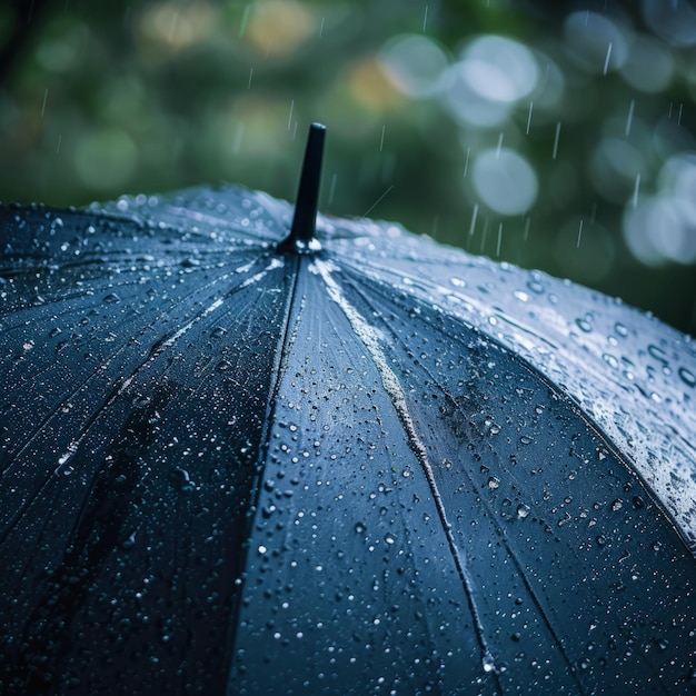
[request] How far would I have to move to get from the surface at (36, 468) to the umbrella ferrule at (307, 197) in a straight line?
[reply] Approximately 17.8 cm.
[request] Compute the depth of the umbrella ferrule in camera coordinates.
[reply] It's 57.9 cm away.
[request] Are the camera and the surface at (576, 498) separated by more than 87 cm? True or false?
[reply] False
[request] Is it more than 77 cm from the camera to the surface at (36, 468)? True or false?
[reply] False
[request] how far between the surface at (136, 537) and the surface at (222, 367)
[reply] It comes to 8.0 cm.
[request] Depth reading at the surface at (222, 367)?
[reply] Looks like 50.8 cm.
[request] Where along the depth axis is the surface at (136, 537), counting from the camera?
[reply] About 46.2 cm.
